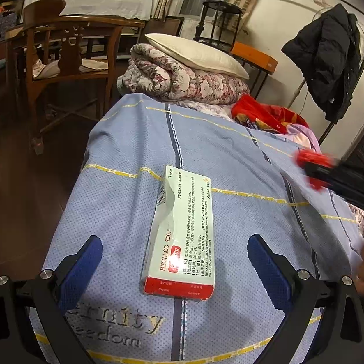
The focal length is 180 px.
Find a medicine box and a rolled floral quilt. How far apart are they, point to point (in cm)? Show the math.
Medicine box: pixel (182, 233), depth ~ 11.9 cm
Rolled floral quilt: pixel (175, 75), depth ~ 69.8 cm
Difference in the image plane ~ 52.6 cm
Depth difference = 69.8 - 11.9 = 57.9 cm
Total distance = sqrt(difference in the image plane**2 + depth difference**2) = sqrt(52.6**2 + 57.9**2) = 78.2 cm
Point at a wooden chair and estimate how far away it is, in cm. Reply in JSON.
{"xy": [67, 58], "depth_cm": 49.1}
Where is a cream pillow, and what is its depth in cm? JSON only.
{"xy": [195, 55], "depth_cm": 72.8}
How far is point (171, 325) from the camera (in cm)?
9.3
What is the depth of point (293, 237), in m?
0.168
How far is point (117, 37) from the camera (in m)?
0.558
